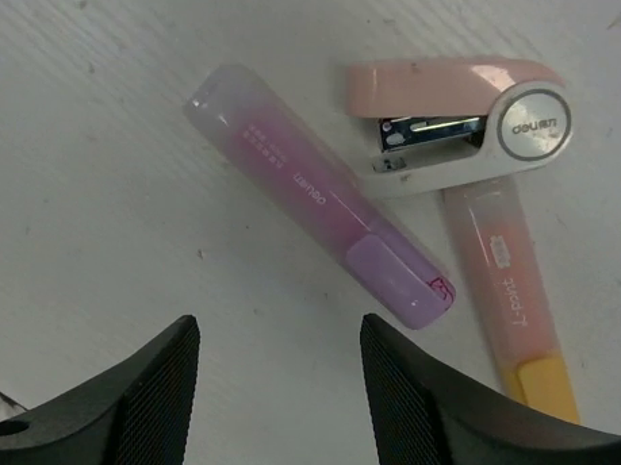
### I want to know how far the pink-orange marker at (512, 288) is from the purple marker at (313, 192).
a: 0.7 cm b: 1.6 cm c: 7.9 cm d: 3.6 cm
c

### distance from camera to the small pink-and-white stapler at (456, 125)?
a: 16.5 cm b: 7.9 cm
a

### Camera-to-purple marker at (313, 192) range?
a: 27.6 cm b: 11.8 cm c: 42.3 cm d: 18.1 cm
d

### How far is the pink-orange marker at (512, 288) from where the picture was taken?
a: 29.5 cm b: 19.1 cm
b

